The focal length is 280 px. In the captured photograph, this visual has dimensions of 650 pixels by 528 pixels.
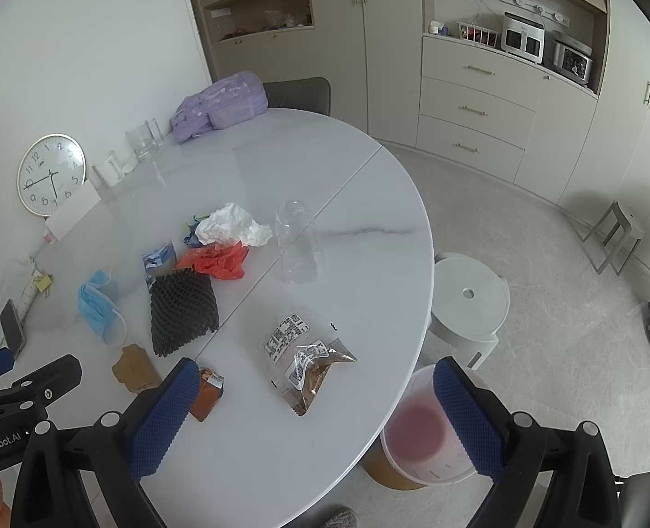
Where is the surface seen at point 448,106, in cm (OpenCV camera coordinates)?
(84.9, -109.1, 158.5)

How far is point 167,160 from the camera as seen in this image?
72.3cm

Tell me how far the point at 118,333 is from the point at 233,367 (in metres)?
0.230

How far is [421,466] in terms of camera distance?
1.687 feet

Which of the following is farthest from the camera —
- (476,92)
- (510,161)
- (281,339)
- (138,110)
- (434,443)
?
(510,161)

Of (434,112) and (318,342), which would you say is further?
(434,112)

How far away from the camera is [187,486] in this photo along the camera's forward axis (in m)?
0.225

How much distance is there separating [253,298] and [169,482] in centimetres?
28.3

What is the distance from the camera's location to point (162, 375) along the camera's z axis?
0.319m

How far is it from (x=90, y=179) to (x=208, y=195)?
516 millimetres

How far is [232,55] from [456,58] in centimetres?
197.4

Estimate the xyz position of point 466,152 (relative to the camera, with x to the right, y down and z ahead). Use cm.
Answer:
(103.7, -82.4, 176.8)

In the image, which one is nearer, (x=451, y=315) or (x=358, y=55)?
(x=451, y=315)

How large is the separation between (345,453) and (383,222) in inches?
13.88

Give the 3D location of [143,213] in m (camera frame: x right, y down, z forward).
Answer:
(-0.427, -0.126, 0.561)

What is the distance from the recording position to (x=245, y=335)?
35.3 centimetres

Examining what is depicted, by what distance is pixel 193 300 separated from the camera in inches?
14.27

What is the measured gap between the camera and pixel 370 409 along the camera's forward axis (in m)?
0.284

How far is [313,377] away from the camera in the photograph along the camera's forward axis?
295 millimetres

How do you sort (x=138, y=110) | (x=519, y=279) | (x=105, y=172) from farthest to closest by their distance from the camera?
(x=519, y=279), (x=138, y=110), (x=105, y=172)

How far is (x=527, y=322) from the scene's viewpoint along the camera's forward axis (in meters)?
1.093

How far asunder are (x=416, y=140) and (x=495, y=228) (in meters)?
0.913

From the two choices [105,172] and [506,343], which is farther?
[506,343]
